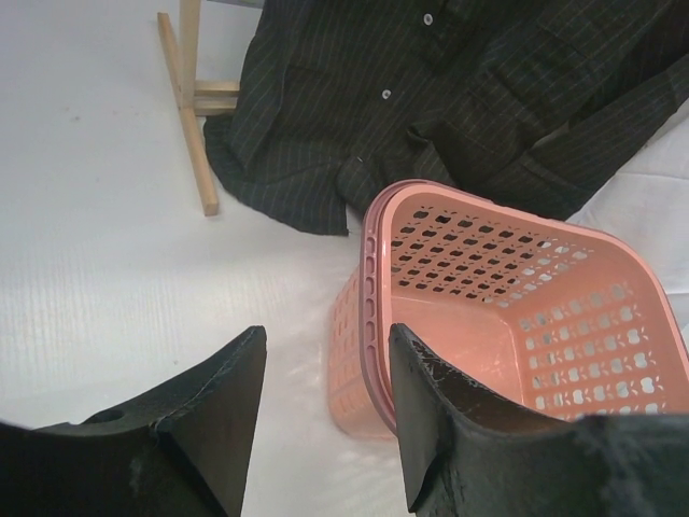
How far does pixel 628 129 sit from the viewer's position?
0.394m

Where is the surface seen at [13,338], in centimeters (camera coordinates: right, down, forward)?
(-26.6, 6.0, 32.7)

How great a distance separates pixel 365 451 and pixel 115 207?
1.097ft

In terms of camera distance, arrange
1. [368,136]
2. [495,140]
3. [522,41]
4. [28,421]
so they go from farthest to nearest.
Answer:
1. [368,136]
2. [495,140]
3. [522,41]
4. [28,421]

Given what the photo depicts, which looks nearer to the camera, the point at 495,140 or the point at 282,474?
the point at 282,474

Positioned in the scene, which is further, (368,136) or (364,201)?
(368,136)

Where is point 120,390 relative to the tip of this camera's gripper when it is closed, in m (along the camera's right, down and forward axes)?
(-0.180, 0.080, 0.191)

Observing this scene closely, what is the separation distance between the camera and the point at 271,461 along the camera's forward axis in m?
0.360

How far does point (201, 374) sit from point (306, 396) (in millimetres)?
314

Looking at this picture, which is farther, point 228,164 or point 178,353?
point 228,164

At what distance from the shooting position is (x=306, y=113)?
48.4 cm

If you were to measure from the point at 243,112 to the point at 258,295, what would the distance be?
0.198m

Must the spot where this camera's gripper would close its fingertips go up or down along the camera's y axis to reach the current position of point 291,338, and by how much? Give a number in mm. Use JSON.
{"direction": "down", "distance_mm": 50}

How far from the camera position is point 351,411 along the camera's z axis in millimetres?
338

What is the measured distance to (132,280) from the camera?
1.244ft

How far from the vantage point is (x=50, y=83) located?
0.431 metres

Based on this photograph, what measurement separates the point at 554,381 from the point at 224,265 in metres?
0.375

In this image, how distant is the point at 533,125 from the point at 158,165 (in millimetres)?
394

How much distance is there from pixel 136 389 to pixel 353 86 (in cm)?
40.4

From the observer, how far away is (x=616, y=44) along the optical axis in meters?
0.349

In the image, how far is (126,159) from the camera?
42.6cm

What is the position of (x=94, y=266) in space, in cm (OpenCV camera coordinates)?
(-22.9, 0.4, 37.2)

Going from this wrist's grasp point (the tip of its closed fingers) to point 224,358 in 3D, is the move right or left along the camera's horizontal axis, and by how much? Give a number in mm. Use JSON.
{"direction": "left", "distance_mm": 24}

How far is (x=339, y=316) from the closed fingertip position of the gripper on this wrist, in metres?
0.245

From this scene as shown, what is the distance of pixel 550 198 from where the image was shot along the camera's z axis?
0.491 metres

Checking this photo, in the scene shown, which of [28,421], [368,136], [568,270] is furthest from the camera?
[368,136]

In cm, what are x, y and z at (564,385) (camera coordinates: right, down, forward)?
(23.0, 13.2, 44.5)
